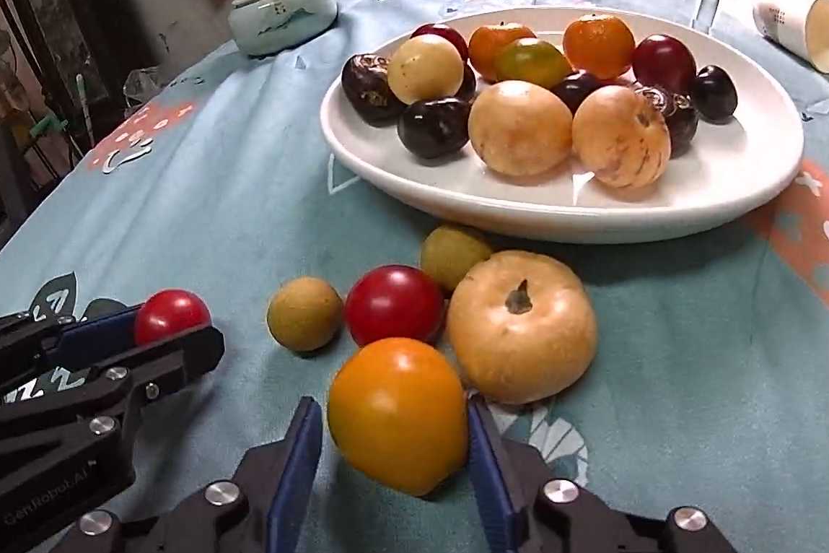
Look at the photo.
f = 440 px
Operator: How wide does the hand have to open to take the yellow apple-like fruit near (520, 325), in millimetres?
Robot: The yellow apple-like fruit near (520, 325) is roughly 41 mm across.
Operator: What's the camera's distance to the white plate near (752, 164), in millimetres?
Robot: In camera coordinates, the white plate near (752, 164) has a depth of 148 mm.
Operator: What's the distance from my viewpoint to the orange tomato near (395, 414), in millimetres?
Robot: From the viewpoint of this photo, the orange tomato near (395, 414) is 104 mm away.
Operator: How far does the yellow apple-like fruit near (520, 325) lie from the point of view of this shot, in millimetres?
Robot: The z-distance from the camera to the yellow apple-like fruit near (520, 325) is 114 mm.
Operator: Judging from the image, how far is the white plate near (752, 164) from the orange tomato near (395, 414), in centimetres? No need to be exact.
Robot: The distance from the white plate near (752, 164) to the orange tomato near (395, 414) is 19 cm.
